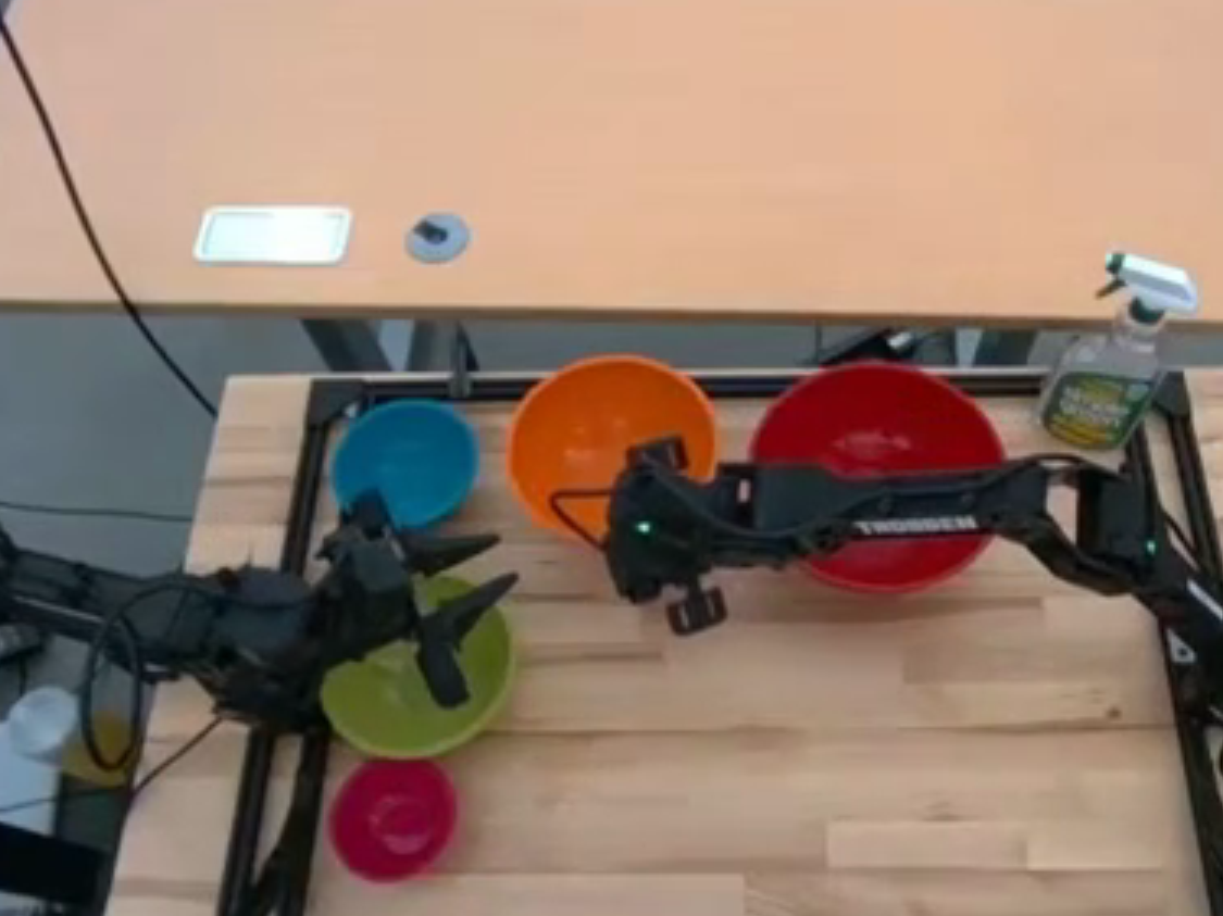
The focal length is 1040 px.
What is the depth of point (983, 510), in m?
0.74
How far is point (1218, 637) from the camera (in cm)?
86.4
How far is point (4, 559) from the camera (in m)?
0.80
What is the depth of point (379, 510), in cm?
84.0
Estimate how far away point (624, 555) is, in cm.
90.6
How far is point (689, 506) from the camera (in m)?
0.83
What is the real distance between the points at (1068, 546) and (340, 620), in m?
0.55
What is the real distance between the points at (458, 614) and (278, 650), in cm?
13.5
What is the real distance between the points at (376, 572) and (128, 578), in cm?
20.9
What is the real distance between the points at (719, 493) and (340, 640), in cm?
31.3
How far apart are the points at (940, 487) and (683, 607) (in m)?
0.29
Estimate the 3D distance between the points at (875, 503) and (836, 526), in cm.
3.6
